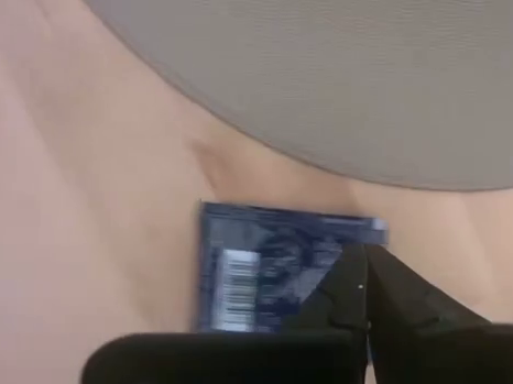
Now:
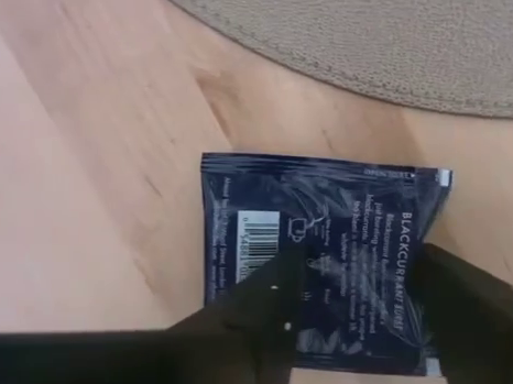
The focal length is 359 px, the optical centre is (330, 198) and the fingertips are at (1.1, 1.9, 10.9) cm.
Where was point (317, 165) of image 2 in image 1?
[289, 213]
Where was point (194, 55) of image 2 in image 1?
[193, 129]
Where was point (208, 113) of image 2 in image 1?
[202, 171]
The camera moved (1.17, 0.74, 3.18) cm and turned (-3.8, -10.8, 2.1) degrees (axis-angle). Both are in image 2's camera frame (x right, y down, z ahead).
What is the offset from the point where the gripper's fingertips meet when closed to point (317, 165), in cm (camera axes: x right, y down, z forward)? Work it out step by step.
Same point in image 1: (289, 213)
Lens distortion: small
Corrected for the turn = (289, 213) rotated by (3.8, 10.8, -2.1) degrees = (357, 189)
Disparity in x = 357 - 317 = 40 px
Pixels from centre = 357 - 330 = 27 px
Depth = (focal length * move right - pixels from centre * move ahead) / disparity = (359 * 1.17 - 27 * 3.18) / 40 = (420.03 - 85.86) / 40 = 334.17 / 40 = 8.4 cm
Right of the camera = (x - centre x) * depth / focal length = (317 - 330) * 8.4 / 359 = -0.3 cm
Down from the camera = (y - centre y) * depth / focal length = (165 - 198) * 8.4 / 359 = -0.8 cm
Offset = (right, down, depth) - fingertips = (-0.3, -0.8, 8.4) - (1.1, 1.9, 10.9) = (-1.4, -2.7, -2.5) cm
Would the fingertips close on that exact spot? no
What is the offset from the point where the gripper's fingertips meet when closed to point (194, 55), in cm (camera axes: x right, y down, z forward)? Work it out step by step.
Same point in image 1: (193, 129)
Lens distortion: small
Corrected for the turn = (193, 129) rotated by (3.8, 10.8, -2.1) degrees = (262, 112)
Disparity in x = 262 - 194 = 68 px
Pixels from centre = 262 - 330 = -68 px
Depth = (focal length * move right - pixels from centre * move ahead) / disparity = (359 * 1.17 - (-68) * 3.18) / 68 = (420.03 - (-216.24)) / 68 = 636.27 / 68 = 9.4 cm
Right of the camera = (x - centre x) * depth / focal length = (194 - 330) * 9.4 / 359 = -3.6 cm
Down from the camera = (y - centre y) * depth / focal length = (55 - 198) * 9.4 / 359 = -3.7 cm
Offset = (right, down, depth) - fingertips = (-3.6, -3.7, 9.4) - (1.1, 1.9, 10.9) = (-4.7, -5.6, -1.5) cm
Would the fingertips close on that exact spot? no
